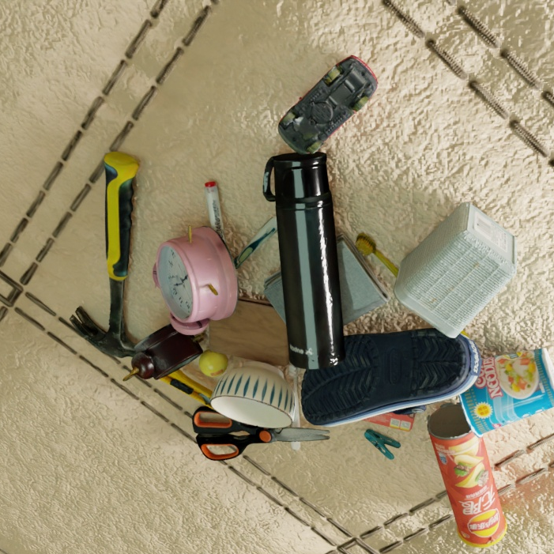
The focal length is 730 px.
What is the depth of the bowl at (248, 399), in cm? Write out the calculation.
Edge pixels: (210, 403), (297, 403)
Real size across the line of sight ≈ 12.0 cm
Apparent size = 297 - 210 = 87 px
Distance from the camera = focal length · real size / apparent size = 730 · 12.0 / 87 = 100.7 cm
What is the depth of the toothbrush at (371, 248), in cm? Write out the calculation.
Edge pixels: (359, 233), (461, 334)
Real size across the line of sight ≈ 17.4 cm
Apparent size = √((461 - 359)² + (334 - 233)²) = 144 px
Distance from the camera = focal length · real size / apparent size = 730 · 17.4 / 144 = 88.2 cm
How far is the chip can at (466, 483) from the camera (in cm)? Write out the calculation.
Edge pixels: (446, 404), (489, 546)
Real size across the line of sight ≈ 20.4 cm
Apparent size = √((489 - 446)² + (546 - 404)²) = 148 px
Distance from the camera = focal length · real size / apparent size = 730 · 20.4 / 148 = 100.6 cm
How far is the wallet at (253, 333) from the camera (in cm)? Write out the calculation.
Edge pixels: (209, 332), (286, 332)
Real size across the line of sight ≈ 10.3 cm
Apparent size = 286 - 209 = 77 px
Distance from the camera = focal length · real size / apparent size = 730 · 10.3 / 77 = 97.6 cm
